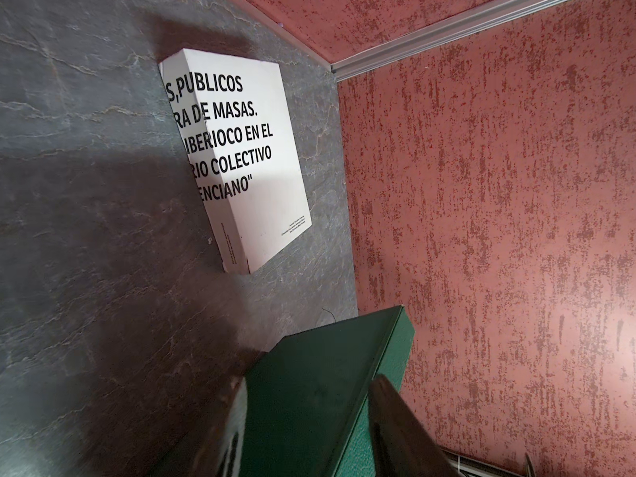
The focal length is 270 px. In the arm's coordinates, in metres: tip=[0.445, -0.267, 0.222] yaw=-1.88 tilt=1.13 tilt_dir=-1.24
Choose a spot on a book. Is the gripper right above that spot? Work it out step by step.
Book: pixel (258, 173)
Where the gripper would land: (65, 325)
Gap right in the picture ≈ 0.159 m
Gap up in the picture ≈ 0.147 m
Picture right, in the arm's axes = (cos(yaw), sin(yaw)) = (cos(-1.88), sin(-1.88)) = (-0.304, -0.953)
Picture up, in the arm's axes = (-sin(yaw), cos(yaw)) = (0.953, -0.304)
Move = gap right × picture right + gap up × picture up = 0.159 × (-0.304, -0.953) + 0.147 × (0.953, -0.304) = (0.092, -0.196) m
Goal = tip + move = (0.445, -0.267) + (0.092, -0.196) = (0.537, -0.463) m
Distance to move = √(0.092² + (-0.196)²) = 0.217 m
Lined up (within 0.02 m)? 0.217 ≥ 0.02, so no
